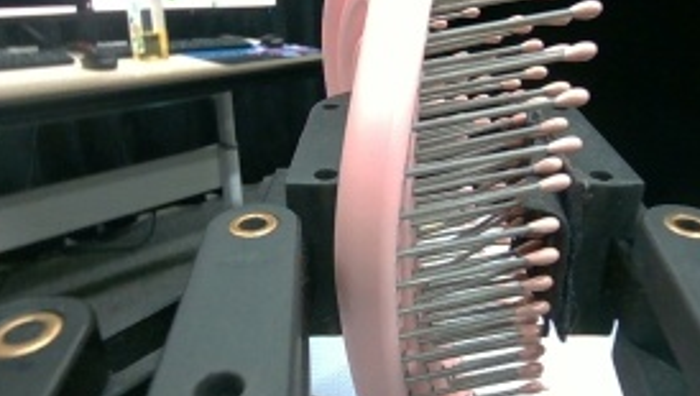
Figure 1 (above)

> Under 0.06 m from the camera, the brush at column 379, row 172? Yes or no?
no
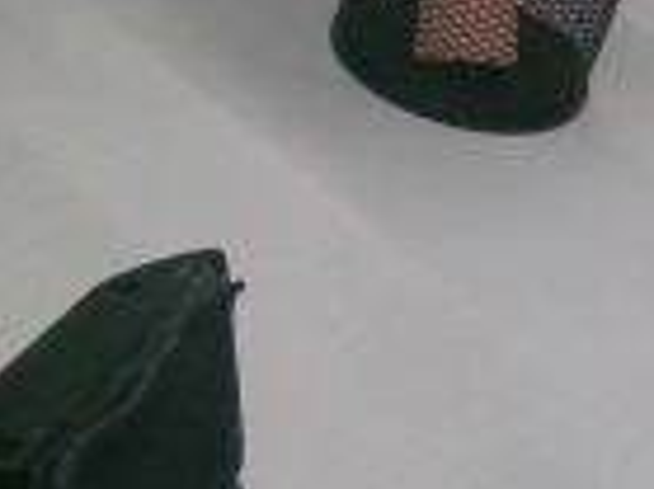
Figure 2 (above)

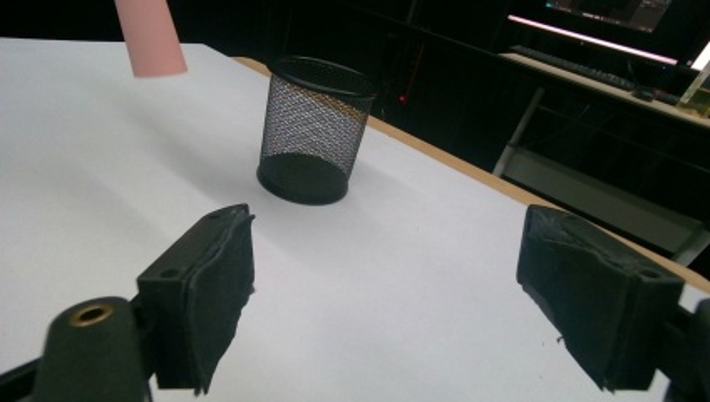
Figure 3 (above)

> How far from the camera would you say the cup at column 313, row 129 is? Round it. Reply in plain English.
I'd estimate 0.3 m.
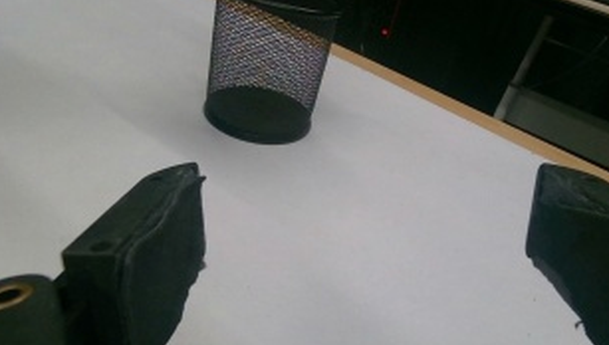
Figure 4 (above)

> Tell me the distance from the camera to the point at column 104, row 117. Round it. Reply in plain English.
The depth is 0.3 m.
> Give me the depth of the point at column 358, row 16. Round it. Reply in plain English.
Estimated at 1.8 m.
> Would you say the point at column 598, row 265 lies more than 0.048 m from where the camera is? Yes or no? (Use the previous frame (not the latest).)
yes
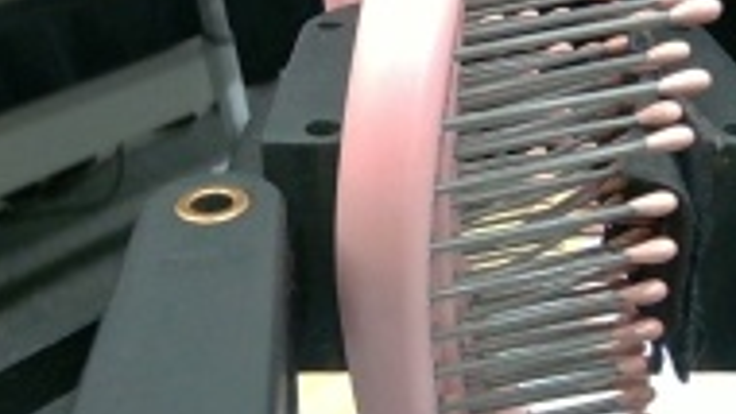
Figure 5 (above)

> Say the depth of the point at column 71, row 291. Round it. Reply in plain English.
Estimated at 1.7 m.
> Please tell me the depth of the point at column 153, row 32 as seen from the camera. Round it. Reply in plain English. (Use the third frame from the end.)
0.2 m, roughly.
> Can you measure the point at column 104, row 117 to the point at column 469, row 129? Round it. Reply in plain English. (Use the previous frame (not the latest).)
I'd say 0.3 m.
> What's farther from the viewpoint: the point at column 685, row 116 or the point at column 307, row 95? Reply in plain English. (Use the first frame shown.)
The farther one is the point at column 307, row 95.
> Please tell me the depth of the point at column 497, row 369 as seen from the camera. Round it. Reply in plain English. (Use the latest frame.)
About 0.1 m.
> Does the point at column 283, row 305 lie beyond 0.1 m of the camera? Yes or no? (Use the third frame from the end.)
yes
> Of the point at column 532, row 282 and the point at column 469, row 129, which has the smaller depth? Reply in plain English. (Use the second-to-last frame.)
It's the point at column 532, row 282.
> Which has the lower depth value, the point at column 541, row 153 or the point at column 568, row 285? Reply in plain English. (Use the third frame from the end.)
The point at column 568, row 285 is closer.
